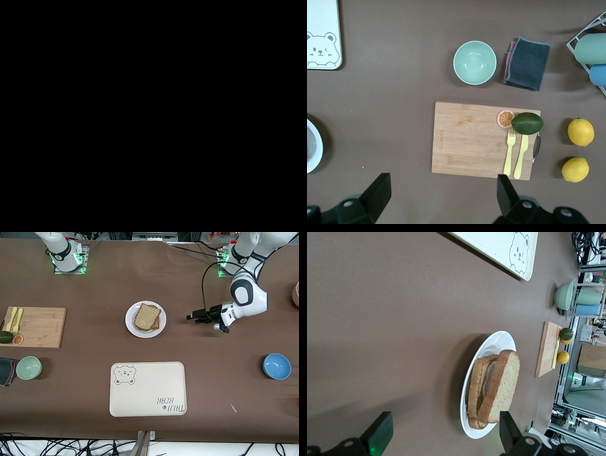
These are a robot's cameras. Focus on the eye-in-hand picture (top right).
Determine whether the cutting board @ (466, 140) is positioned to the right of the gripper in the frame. yes
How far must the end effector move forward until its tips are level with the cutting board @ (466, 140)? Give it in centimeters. 41.1 cm
